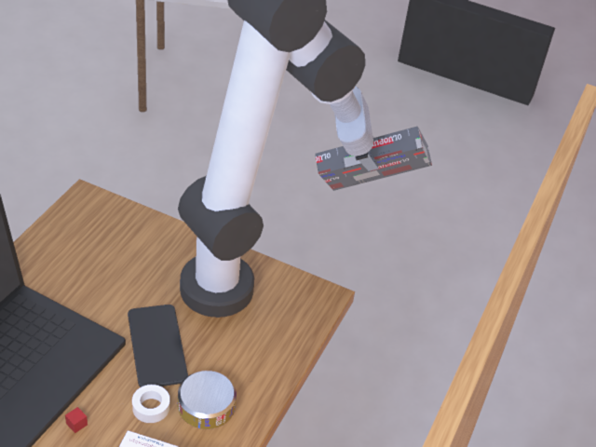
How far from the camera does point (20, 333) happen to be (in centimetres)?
146.4

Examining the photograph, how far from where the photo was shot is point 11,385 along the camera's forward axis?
1394mm

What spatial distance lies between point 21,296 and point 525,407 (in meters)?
1.450

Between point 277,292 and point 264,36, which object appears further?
point 277,292

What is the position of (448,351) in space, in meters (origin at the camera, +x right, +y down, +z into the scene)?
(0.406, 0.345, 2.592)

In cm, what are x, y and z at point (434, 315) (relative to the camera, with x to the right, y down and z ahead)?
(38.1, 25.6, 268.3)

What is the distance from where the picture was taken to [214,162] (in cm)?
138.6

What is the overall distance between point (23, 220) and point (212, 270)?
4.821ft

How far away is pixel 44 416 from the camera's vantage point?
4.465ft

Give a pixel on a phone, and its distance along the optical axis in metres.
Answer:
(156, 345), 1.476 metres

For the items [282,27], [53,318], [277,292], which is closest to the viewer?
[282,27]

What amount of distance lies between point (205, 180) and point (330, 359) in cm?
117.9

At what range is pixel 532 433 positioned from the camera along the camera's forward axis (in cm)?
242.2

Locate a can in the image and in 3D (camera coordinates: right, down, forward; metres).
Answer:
[207,399], at (-0.130, 0.253, 1.380)

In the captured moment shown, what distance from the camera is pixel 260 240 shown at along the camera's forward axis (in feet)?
9.296

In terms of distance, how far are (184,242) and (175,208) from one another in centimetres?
126.1

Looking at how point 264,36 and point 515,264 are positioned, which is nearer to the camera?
point 515,264

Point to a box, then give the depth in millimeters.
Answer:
(386, 156), 1568 millimeters

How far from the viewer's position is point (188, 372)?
1.455 metres

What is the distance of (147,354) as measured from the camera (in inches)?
57.59

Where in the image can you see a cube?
(76, 420)
